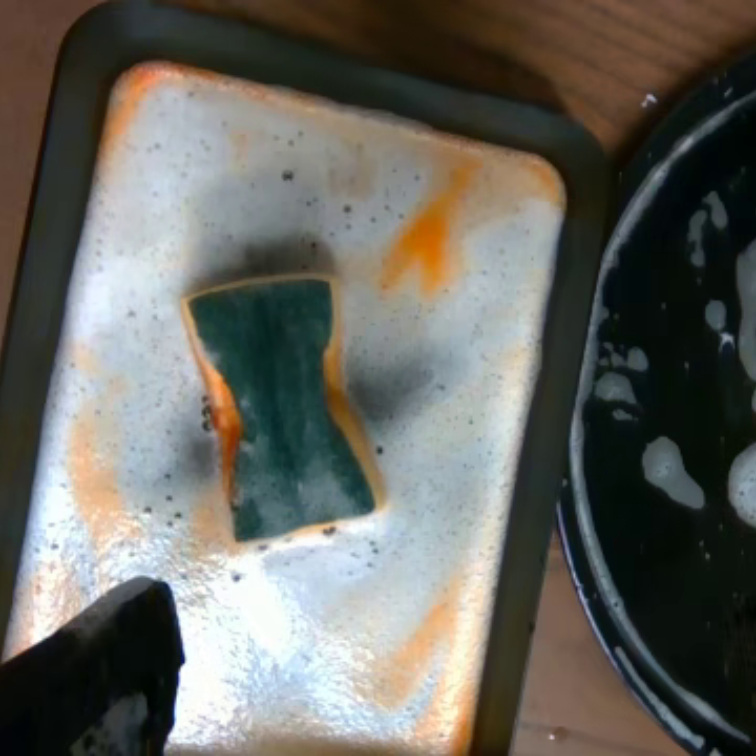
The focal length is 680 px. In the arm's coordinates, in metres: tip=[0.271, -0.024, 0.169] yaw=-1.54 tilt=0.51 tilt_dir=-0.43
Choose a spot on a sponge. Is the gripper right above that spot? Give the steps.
Sponge: pixel (278, 410)
Where the gripper would land: (347, 474)
Offset right in the picture ≈ -0.023 m
Offset up in the picture ≈ 0.023 m
Picture right, in the arm's axes = (cos(yaw), sin(yaw)) = (cos(-1.54), sin(-1.54)) = (0.031, -1.000)
Picture up, in the arm's axes = (-sin(yaw), cos(yaw)) = (1.000, 0.031)
Move = offset right × picture right + offset up × picture up = -0.023 × (0.031, -1.000) + 0.023 × (1.000, 0.031) = (0.022, 0.024) m
Goal = tip + move = (0.271, -0.024) + (0.022, 0.024) = (0.293, 0.000) m
Distance to move = √(0.022² + 0.024²) = 0.033 m
Lined up (within 0.02 m)? 0.033 ≥ 0.02, so no
